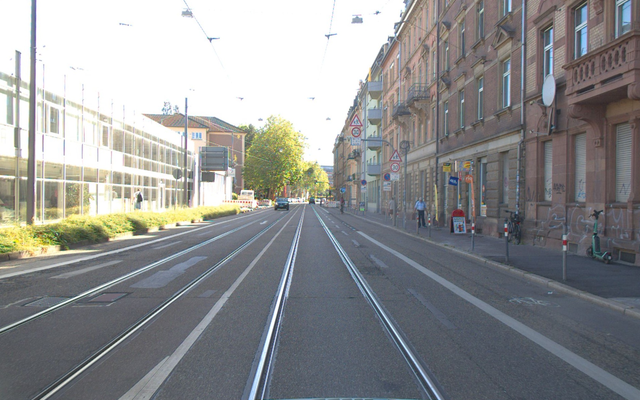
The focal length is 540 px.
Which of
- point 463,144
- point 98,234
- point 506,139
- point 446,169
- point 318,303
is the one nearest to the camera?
point 318,303

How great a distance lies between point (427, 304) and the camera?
8.11 metres

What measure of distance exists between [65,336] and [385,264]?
328 inches

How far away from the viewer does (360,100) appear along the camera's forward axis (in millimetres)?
75582

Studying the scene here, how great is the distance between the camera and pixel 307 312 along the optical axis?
293 inches

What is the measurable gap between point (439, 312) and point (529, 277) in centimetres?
503

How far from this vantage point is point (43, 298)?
8102 millimetres

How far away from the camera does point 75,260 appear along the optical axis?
13.1 meters

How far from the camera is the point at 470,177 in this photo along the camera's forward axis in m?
25.3

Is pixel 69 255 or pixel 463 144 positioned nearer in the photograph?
pixel 69 255

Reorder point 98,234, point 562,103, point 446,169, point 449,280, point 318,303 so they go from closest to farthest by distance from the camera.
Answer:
point 318,303 → point 449,280 → point 562,103 → point 98,234 → point 446,169

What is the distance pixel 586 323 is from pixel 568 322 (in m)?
0.24

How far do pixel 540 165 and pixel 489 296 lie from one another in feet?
34.4

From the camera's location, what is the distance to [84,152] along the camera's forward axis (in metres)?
29.3

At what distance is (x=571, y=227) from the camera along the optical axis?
52.5ft

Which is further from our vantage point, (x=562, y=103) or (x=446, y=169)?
(x=446, y=169)

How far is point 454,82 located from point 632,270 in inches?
742

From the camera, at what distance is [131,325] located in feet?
21.1

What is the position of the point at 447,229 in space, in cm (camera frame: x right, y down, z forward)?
(666, 145, 2831)

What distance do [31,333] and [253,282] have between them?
4.24m

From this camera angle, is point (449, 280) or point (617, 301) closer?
point (617, 301)

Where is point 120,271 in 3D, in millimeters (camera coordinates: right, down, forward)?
(-4037, 1377, 11026)

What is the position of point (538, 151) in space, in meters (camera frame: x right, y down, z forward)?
(7.43, -1.56, 18.35)
